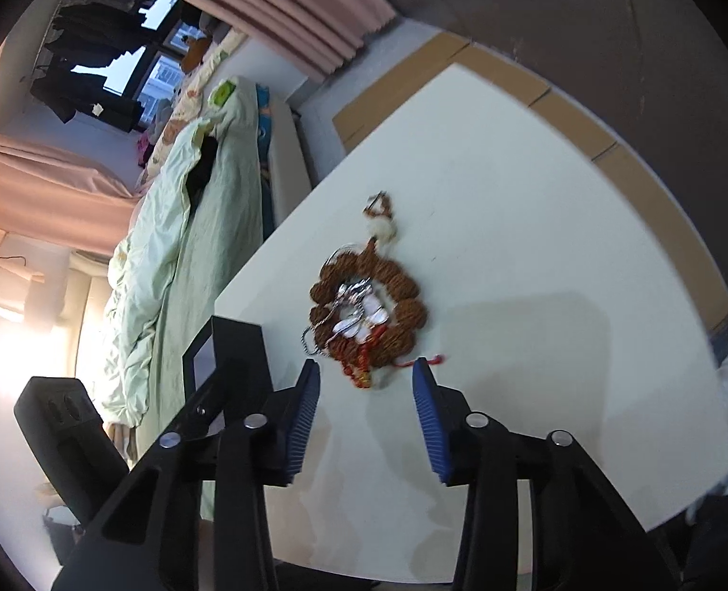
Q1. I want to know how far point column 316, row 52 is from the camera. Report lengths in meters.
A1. Maybe 1.117 m.

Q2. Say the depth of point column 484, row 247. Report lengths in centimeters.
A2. About 16.7 cm from the camera.

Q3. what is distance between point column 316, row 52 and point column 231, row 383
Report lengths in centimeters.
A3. Estimated: 163.9 cm.

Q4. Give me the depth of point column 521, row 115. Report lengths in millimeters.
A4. 157 mm or so.

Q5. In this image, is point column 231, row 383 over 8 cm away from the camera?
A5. yes

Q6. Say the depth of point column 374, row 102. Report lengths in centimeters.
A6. Looks like 102.7 cm.

